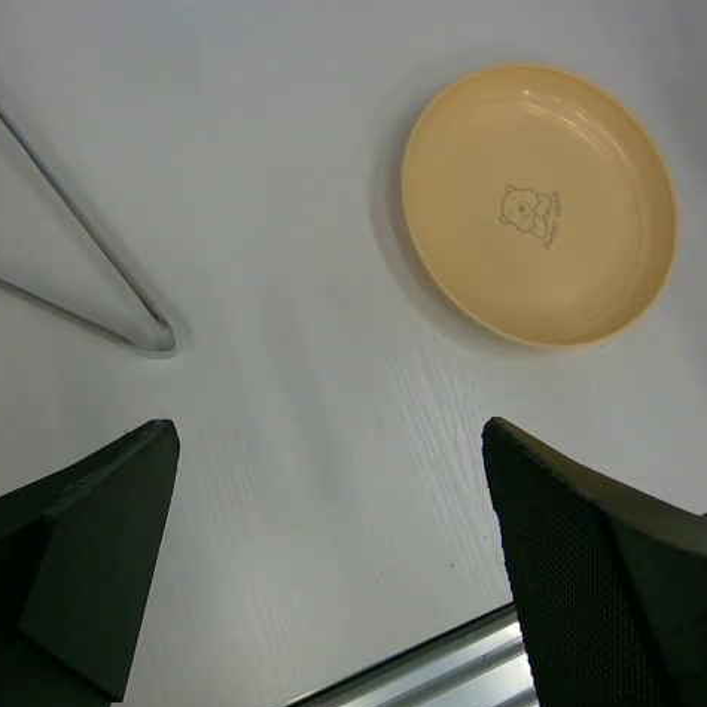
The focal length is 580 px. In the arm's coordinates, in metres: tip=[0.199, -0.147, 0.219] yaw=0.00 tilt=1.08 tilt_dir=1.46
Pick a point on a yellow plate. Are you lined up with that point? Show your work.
Yellow plate: at (541, 209)
Where the gripper would land, going straight down: (264, 458)
Offset right in the image ≈ 0.189 m
Offset up in the image ≈ 0.172 m
Image right, in the arm's axes = (cos(yaw), sin(yaw)) = (cos(0.00), sin(0.00)) = (1.000, 0.000)
Image up, in the arm's axes = (-sin(yaw), cos(yaw)) = (0.000, 1.000)
Move = offset right × image right + offset up × image up = 0.189 × (1.000, 0.000) + 0.172 × (0.000, 1.000) = (0.189, 0.172) m
Goal = tip + move = (0.199, -0.147) + (0.189, 0.172) = (0.388, 0.025) m
Distance to move = √(0.189² + 0.172²) = 0.256 m
Lined up (within 0.02 m)? 0.256 ≥ 0.02, so no
